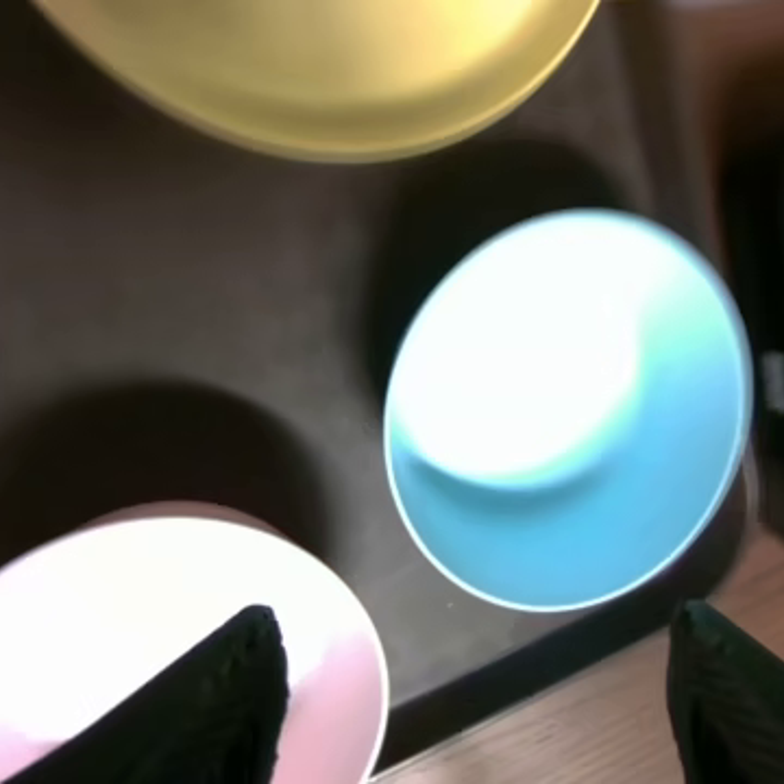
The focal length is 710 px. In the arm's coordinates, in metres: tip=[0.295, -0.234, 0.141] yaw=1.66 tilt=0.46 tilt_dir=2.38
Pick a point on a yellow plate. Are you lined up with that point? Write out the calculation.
Yellow plate: pixel (323, 79)
Where the gripper would land: (307, 429)
Error right in the image ≈ 0.007 m
Error up in the image ≈ 0.108 m
Image right, in the arm's axes = (cos(yaw), sin(yaw)) = (cos(1.66), sin(1.66)) = (-0.089, 0.996)
Image up, in the arm's axes = (-sin(yaw), cos(yaw)) = (-0.996, -0.089)
Move = error right * image right + error up * image up = 0.007 * (-0.089, 0.996) + 0.108 * (-0.996, -0.089) = (-0.108, -0.003) m
Target = tip + move = (0.295, -0.234) + (-0.108, -0.003) = (0.187, -0.237) m
Length of the move = sqrt((-0.108)^2 + (-0.003)^2) = 0.108 m
Lined up (within 0.02 m)? 0.108 >= 0.02, so no
